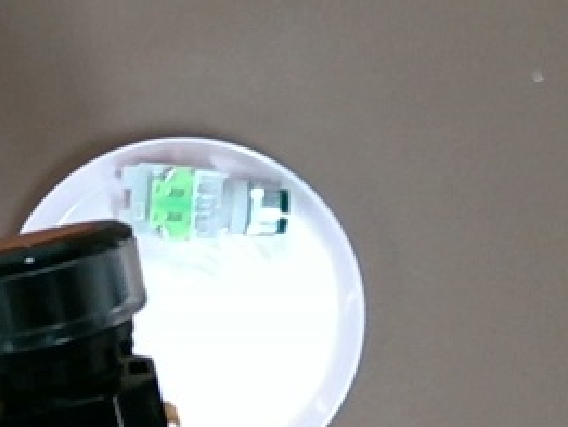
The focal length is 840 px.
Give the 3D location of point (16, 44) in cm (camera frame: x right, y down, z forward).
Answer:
(-13.4, -8.5, 40.6)

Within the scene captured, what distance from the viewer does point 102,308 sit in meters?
0.129

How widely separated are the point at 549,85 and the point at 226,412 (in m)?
0.239

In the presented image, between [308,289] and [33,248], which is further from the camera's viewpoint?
[308,289]

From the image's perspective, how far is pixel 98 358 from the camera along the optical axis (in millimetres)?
130

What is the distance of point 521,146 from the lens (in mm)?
459

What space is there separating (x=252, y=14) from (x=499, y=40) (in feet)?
0.421

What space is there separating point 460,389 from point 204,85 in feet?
0.694

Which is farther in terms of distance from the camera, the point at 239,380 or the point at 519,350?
the point at 519,350

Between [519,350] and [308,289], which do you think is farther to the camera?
[519,350]

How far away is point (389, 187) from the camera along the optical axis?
44.9 cm

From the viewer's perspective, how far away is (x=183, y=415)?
43.8 centimetres

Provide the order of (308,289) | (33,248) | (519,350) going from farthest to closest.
(519,350) → (308,289) → (33,248)

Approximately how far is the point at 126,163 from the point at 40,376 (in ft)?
0.950

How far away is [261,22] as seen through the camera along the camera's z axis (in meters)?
0.427

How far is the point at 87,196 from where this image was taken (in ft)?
1.350

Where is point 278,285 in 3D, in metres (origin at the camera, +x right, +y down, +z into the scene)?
(-0.004, 0.037, 0.438)

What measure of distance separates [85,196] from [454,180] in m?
0.191

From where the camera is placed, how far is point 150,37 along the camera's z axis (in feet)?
1.372

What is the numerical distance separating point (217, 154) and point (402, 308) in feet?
0.423

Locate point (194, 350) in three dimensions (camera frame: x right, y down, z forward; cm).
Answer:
(-4.7, 7.1, 43.6)

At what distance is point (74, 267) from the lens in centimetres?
12.7

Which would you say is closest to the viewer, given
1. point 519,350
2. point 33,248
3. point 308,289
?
point 33,248
